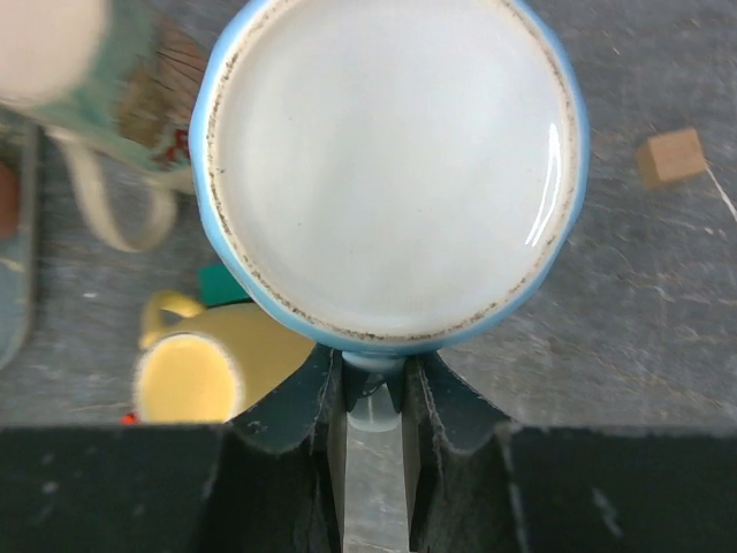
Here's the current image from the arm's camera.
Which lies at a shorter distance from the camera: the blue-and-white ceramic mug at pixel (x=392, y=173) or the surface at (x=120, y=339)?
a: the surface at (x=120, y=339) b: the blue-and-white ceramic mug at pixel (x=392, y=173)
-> b
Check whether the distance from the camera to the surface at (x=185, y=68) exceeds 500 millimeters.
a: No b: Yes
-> a
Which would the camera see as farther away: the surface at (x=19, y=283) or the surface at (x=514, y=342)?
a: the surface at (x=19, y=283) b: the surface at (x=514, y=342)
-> a
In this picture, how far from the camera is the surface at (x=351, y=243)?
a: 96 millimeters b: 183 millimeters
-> a
